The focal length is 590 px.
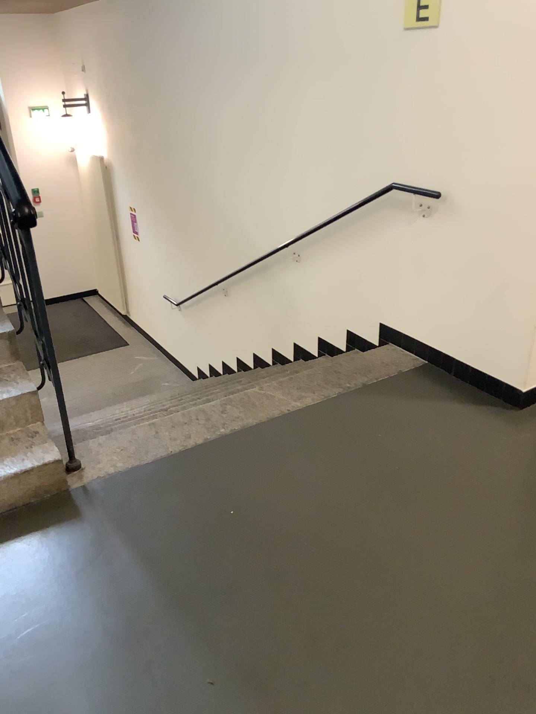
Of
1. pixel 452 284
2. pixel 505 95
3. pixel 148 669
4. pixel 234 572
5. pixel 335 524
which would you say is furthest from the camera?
pixel 452 284

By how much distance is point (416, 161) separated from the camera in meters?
2.89

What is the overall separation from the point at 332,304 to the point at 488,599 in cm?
229

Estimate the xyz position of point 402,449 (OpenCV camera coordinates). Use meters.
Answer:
(0.57, 0.42, 2.48)

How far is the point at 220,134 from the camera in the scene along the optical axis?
14.7 feet

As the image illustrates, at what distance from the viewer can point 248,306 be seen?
4.75 metres

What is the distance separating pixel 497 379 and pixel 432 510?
0.96 metres

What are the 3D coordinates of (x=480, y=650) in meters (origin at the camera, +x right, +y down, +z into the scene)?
(0.59, 0.83, 1.63)

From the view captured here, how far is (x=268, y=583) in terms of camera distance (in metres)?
1.85

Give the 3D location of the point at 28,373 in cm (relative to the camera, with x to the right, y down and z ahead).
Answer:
(-102, 10, 252)

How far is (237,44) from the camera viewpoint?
158 inches

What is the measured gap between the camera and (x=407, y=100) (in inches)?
112

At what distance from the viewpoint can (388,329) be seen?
340 centimetres

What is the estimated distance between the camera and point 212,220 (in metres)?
4.90

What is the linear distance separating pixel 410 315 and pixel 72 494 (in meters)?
1.94

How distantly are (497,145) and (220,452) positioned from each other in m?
1.73

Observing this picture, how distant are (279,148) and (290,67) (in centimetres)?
49

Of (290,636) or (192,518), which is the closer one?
(290,636)

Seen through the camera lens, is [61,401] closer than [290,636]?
No

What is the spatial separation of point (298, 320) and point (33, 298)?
6.63ft

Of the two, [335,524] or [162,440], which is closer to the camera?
[335,524]

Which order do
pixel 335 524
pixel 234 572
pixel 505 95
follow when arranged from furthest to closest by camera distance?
pixel 505 95 > pixel 335 524 > pixel 234 572

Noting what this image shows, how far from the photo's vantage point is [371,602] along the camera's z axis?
1.77 metres
